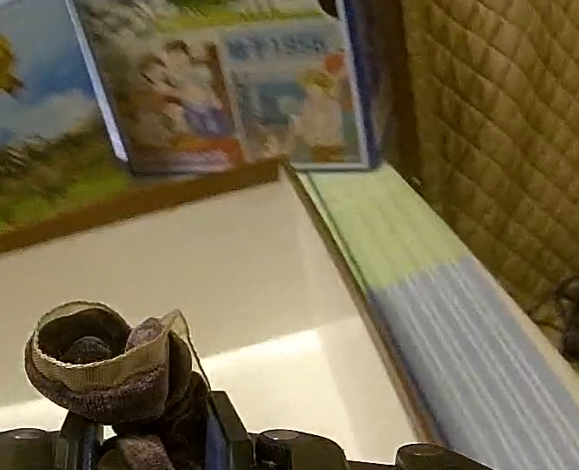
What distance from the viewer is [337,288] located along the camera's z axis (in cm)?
27.4

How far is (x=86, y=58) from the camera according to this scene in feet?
1.510

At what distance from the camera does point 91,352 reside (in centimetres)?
12.2

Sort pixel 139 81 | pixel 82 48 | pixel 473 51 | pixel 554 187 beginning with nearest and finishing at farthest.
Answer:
1. pixel 82 48
2. pixel 139 81
3. pixel 473 51
4. pixel 554 187

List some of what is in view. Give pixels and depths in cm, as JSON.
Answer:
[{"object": "dark rolled sock", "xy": [132, 388], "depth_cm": 11.3}]

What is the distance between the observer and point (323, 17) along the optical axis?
0.452 m

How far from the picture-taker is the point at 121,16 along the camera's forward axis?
484mm

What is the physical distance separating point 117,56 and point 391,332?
0.312 m

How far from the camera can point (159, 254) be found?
1.091ft

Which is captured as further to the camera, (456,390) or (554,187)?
(554,187)

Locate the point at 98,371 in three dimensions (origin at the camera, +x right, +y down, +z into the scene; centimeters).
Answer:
(-3.4, 2.4, 11.1)

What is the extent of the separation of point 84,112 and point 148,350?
398 mm

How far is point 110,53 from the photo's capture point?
50.7 cm

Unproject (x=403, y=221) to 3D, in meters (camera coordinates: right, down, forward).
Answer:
(0.082, -0.009, 0.464)

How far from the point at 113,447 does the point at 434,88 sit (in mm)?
549

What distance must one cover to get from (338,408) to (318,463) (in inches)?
10.07

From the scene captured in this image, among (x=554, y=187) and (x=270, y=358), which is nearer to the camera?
(x=270, y=358)

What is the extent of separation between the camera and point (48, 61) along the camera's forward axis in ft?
1.448
